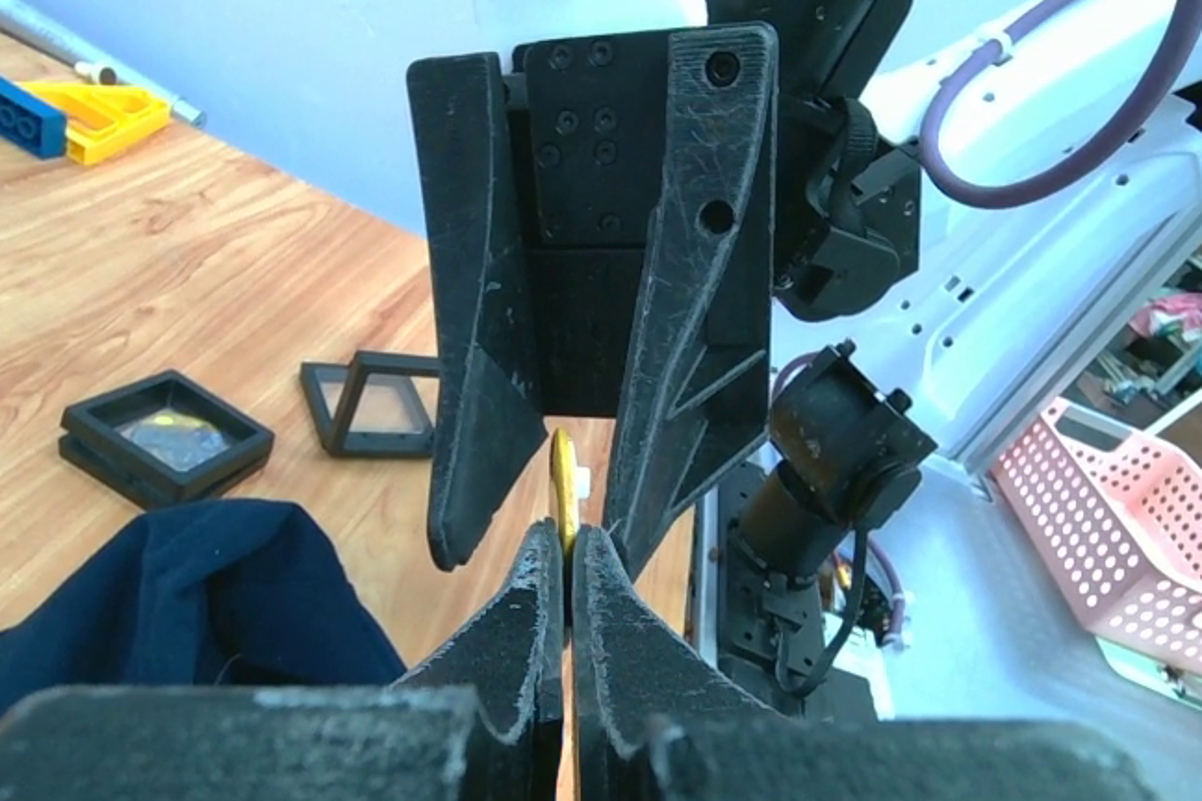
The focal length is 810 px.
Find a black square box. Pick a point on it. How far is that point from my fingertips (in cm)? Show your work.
Where the fingertips would meet: pixel (570, 541), depth ≈ 14.9 cm
Black square box: pixel (156, 438), depth ≈ 38.8 cm
Ahead = object depth - fingertip depth = 38.8 - 14.9 = 23.9 cm
Right of the fingertips ≈ -20.4 cm
Down from the fingertips ≈ -2.1 cm
Straight-line distance = √(ahead² + right² + down²) = √(23.9² + (-20.4)² + (-2.1)²) = 31.5 cm
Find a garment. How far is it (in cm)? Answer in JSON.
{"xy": [212, 601], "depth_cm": 24.8}
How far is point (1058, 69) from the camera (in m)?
0.31
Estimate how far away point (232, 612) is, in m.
0.25
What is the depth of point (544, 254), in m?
0.21
